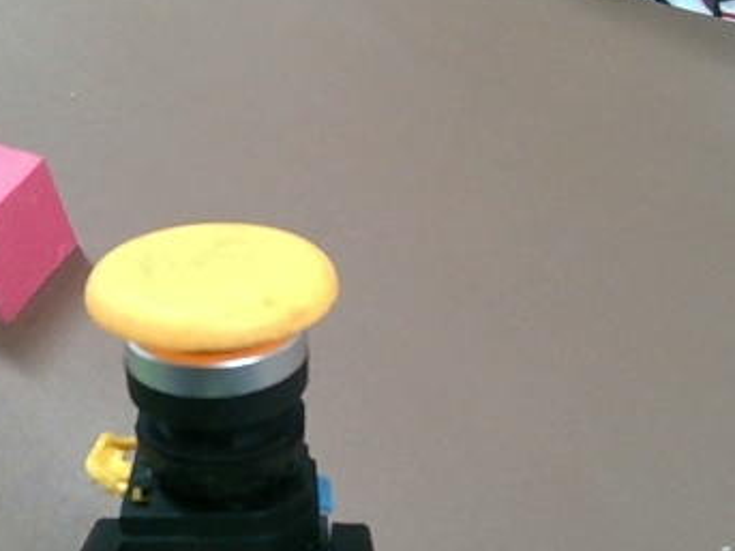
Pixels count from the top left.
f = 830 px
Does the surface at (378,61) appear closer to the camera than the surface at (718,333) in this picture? no
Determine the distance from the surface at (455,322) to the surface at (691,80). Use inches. 9.0 inches
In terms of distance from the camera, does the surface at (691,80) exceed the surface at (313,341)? yes
